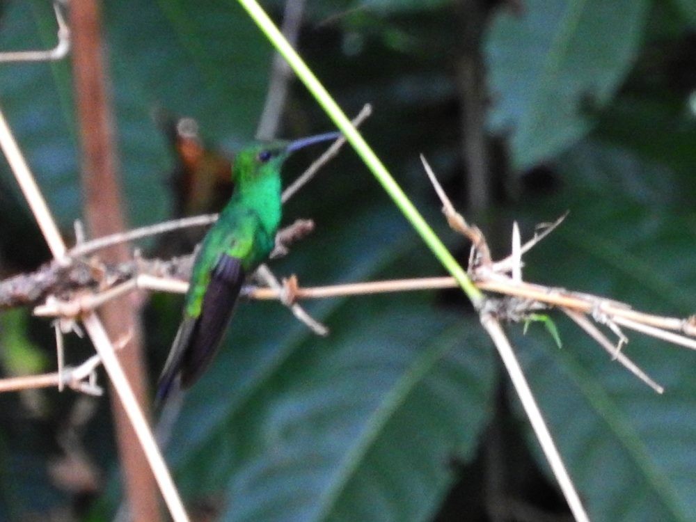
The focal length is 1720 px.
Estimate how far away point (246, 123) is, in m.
0.60
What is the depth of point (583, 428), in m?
0.58
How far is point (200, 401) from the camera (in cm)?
64.4
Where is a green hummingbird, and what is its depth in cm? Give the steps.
Pixel: (229, 257)
Opposite edges: (160, 401), (281, 140)
Size in pixels = sqrt((281 - 160)**2 + (401 - 140)**2) = 288 px
Real size ~ 9.3 cm
Depth = focal length * real size / size in pixels = 1720 * 9.3 / 288 = 55.5 cm
